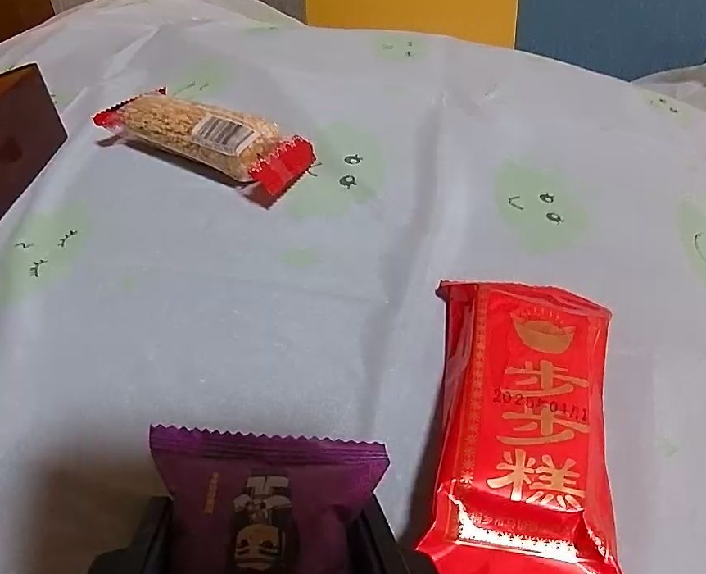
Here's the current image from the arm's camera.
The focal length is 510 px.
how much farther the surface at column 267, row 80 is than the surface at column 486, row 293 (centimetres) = 14.3
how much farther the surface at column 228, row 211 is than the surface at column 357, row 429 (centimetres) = 6.9
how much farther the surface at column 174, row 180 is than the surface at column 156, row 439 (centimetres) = 11.0
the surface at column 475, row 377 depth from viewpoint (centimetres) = 13.5
